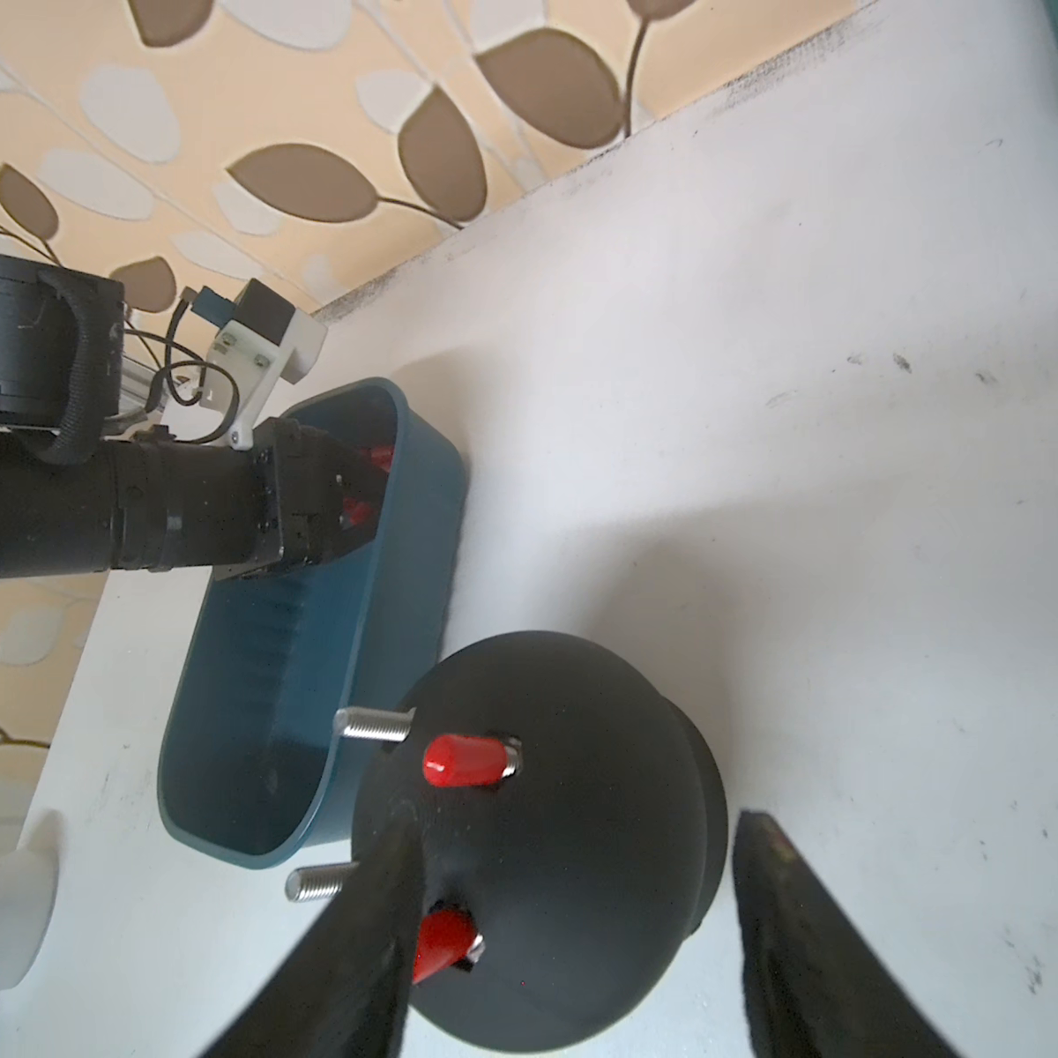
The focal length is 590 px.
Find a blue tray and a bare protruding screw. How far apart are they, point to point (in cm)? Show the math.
Blue tray: at (310, 641), depth ≈ 41.9 cm
Bare protruding screw: at (381, 725), depth ≈ 18.0 cm
Offset in the image plane ≈ 12.8 cm
Depth offset = 41.9 - 18.0 = 23.9 cm
Total distance = sqrt(offset in the image plane^2 + depth offset^2) = sqrt(12.8^2 + 23.9^2) = 27.1 cm
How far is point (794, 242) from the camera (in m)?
0.30
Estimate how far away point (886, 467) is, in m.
0.24
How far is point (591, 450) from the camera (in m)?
0.33
